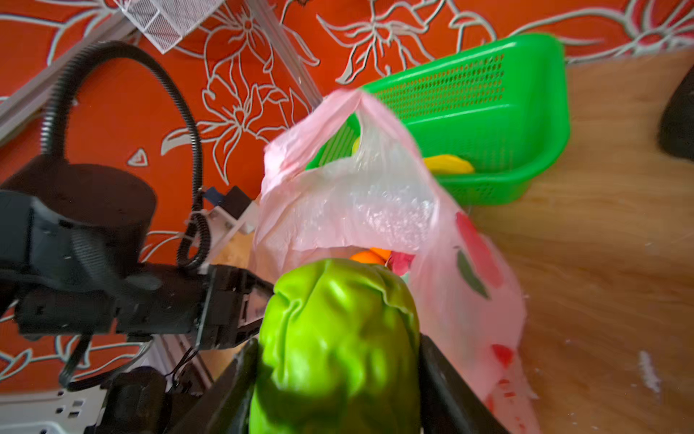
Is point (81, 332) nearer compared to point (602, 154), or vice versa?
point (81, 332)

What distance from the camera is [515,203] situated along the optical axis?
330 mm

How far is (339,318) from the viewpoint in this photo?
0.079m

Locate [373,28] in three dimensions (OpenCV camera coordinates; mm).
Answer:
(81, -396, 566)

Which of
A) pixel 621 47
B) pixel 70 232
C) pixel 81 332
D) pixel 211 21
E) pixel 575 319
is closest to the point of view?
pixel 70 232

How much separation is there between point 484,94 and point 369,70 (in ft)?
1.081

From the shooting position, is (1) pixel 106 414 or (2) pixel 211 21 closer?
(1) pixel 106 414

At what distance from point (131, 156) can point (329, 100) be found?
569mm

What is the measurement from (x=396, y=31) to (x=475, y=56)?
0.741 feet

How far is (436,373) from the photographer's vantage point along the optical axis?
7.4cm

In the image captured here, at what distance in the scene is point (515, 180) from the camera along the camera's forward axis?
0.831ft

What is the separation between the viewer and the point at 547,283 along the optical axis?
267 mm

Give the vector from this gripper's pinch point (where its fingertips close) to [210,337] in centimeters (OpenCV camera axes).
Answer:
(-10.7, 5.0, 11.0)

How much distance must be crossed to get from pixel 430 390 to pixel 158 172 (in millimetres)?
680

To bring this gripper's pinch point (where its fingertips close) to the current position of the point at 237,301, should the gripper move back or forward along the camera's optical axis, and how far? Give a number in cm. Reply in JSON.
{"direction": "forward", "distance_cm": 12.6}

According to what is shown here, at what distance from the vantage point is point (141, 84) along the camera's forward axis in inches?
20.66

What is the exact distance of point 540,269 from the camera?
27.7 cm

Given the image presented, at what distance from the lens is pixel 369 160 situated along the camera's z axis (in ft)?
0.712

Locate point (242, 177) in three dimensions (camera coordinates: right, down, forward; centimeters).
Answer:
(-28.2, -8.9, 71.5)

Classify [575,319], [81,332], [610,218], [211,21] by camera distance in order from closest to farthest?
[81,332], [575,319], [610,218], [211,21]

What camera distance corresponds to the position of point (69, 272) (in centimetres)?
15.0

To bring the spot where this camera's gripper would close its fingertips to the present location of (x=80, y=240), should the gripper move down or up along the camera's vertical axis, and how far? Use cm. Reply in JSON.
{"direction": "up", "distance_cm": 3.4}

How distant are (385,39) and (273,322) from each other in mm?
650

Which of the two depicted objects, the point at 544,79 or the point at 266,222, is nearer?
the point at 266,222

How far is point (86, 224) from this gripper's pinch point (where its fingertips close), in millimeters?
158

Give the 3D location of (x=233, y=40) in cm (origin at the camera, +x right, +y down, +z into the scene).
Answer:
(-27.9, -41.9, 64.3)

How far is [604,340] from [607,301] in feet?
0.119
